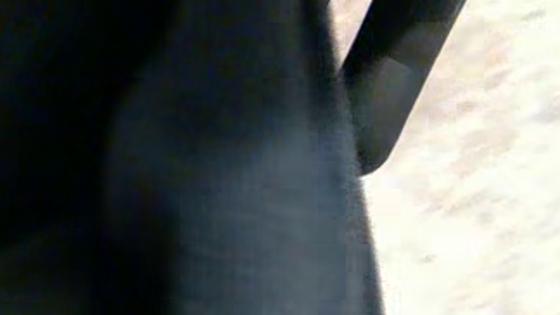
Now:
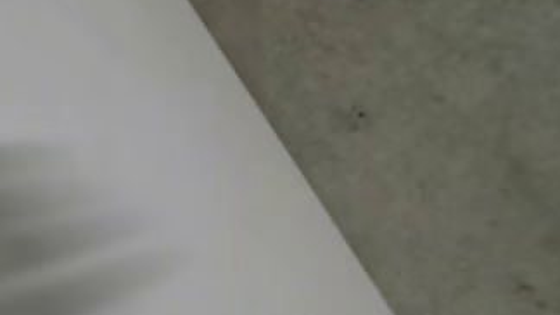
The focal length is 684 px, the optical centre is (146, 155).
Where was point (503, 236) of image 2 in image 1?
out of view
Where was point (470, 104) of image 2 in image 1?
[467, 263]
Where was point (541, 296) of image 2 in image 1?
out of view
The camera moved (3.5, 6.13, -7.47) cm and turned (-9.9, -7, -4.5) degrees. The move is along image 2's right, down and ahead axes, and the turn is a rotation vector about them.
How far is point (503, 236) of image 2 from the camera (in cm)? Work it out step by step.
Same point in image 1: out of view, so can't triangulate
Estimated depth ≈ 58.3 cm
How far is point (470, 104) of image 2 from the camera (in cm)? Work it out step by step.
Same point in image 1: (467, 263)
Lens distortion: small
Without the rotation = (467, 263) rotated by (9.9, 7, 4.5) degrees = (564, 177)
Parallax in x = 564 − 470 = 94 px
Pixels from centre = 564 − 146 = 418 px
Depth = (focal length × move right − pixels from centre × move ahead) ÷ parallax = (684 × 3.5 − 418 × (-7.47)) ÷ 94 = (2394 − (-3122.46)) ÷ 94 = 5516.46 ÷ 94 = 58.7 cm
